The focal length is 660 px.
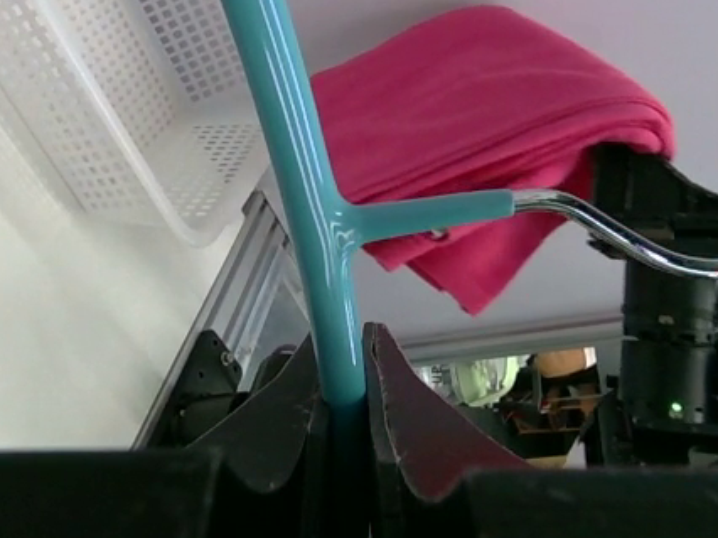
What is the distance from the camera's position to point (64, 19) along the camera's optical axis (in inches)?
20.97

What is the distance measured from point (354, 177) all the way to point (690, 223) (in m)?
0.22

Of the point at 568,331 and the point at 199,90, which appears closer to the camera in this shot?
the point at 199,90

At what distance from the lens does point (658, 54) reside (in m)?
0.59

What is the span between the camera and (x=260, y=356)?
73.0 cm

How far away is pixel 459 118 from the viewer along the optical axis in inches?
17.89

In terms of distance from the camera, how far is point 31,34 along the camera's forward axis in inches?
15.69

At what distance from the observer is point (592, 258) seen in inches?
30.32

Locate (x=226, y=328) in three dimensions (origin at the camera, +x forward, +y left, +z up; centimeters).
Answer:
(67.3, 13.6, -6.0)

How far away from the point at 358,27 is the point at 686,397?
43.3 centimetres

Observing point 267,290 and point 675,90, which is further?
point 267,290

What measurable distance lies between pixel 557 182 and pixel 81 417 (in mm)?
383

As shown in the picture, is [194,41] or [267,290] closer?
[194,41]

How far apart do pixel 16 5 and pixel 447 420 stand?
41.4 centimetres

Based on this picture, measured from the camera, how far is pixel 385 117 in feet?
1.61

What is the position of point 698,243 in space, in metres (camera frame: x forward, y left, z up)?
(0.415, -0.213, 0.016)

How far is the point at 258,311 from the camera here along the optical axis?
737mm

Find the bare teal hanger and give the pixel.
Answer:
[289, 102]
